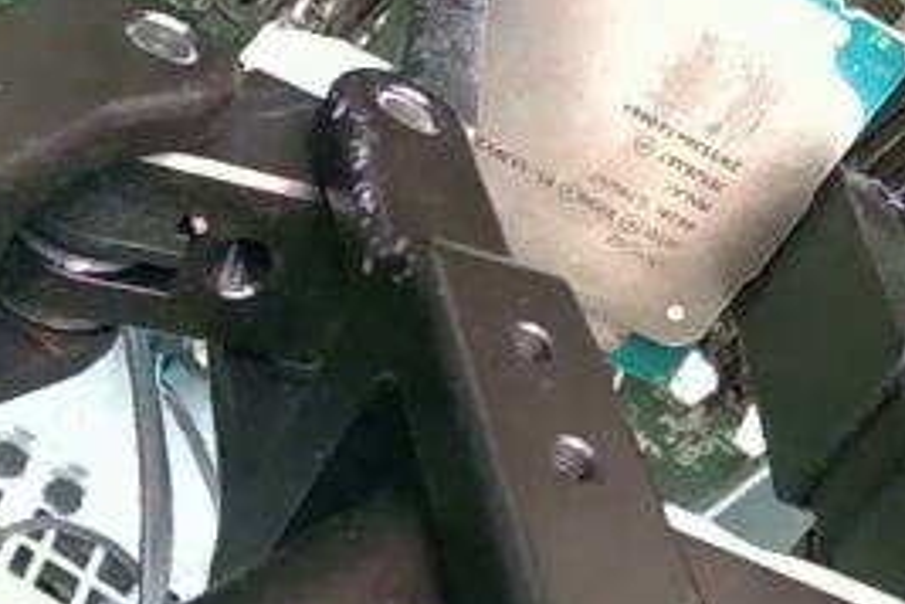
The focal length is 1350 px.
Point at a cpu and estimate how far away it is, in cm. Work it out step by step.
Position in the image: (672, 123)
Opposite edges: (483, 29), (797, 218)
Apparent size = √((797 - 483)² + (218 - 29)²) = 366 px
True size ≈ 4.1 cm
Depth = focal length · true size / apparent size = 1350 · 4.1 / 366 = 15.1 cm
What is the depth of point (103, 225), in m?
0.10
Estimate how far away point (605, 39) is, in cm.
14.0
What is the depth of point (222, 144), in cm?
10.5
